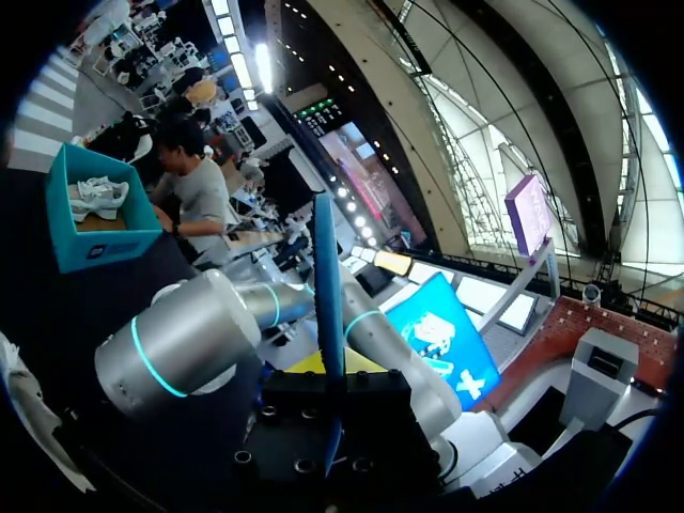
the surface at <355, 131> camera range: 6.31 meters.
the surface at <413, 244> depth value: 6.65 meters.
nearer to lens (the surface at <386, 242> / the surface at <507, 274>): The surface at <507, 274>.
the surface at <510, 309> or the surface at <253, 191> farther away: The surface at <253, 191>.
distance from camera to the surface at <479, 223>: 5.17 meters.
